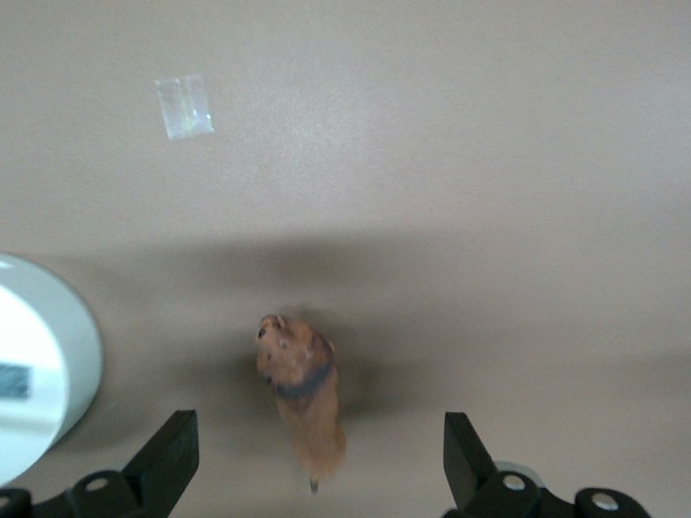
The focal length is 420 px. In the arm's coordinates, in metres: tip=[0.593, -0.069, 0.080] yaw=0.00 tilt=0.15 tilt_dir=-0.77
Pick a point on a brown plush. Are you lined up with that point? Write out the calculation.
Brown plush: pixel (296, 364)
Spot straight below the gripper: (319, 384)
Offset right in the picture ~ -0.010 m
Offset up in the picture ~ 0.012 m
Picture right, in the arm's axes = (cos(yaw), sin(yaw)) = (cos(0.00), sin(0.00)) = (1.000, 0.000)
Picture up, in the arm's axes = (-sin(yaw), cos(yaw)) = (0.000, 1.000)
Move = offset right * picture right + offset up * picture up = -0.010 * (1.000, 0.000) + 0.012 * (0.000, 1.000) = (-0.010, 0.012) m
New position = tip + move = (0.593, -0.069) + (-0.010, 0.012) = (0.583, -0.057) m
Distance to move = sqrt((-0.010)**2 + 0.012**2) = 0.016 m
Lined up (within 0.02 m)? 0.016 < 0.02, so yes
